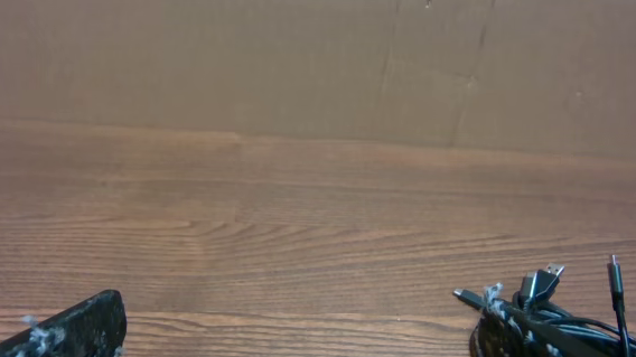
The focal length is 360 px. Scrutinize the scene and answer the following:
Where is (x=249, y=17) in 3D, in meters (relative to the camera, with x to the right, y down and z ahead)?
(-0.101, -0.236, 0.531)

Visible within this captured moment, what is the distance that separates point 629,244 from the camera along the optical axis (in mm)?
439

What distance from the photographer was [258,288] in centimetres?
31.9

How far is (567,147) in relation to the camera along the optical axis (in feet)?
2.216

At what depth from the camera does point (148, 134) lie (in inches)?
22.49

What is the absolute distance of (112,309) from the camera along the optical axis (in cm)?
8.8

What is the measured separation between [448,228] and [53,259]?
40.8 centimetres

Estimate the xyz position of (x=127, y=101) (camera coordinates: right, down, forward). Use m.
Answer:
(-0.306, -0.124, 0.573)

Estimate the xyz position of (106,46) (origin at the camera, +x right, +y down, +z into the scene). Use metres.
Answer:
(-0.315, -0.197, 0.532)

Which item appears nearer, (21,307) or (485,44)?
(21,307)

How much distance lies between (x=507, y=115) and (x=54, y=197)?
26.89 inches

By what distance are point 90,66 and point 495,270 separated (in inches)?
24.25

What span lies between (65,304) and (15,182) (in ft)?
0.762

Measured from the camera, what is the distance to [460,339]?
294 mm

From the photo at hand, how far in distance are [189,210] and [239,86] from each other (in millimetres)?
251

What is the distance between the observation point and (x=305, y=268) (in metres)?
0.346

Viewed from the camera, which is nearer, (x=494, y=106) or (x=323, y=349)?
(x=323, y=349)

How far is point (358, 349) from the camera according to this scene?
0.905 feet

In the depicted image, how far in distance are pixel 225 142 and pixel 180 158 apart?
0.271 ft

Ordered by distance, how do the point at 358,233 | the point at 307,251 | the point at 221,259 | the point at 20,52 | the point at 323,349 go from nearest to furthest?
the point at 323,349 < the point at 221,259 < the point at 307,251 < the point at 358,233 < the point at 20,52

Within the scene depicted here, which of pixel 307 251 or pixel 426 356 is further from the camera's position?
pixel 307 251

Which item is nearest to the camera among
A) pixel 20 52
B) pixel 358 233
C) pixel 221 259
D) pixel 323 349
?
pixel 323 349

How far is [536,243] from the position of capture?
42.2 centimetres
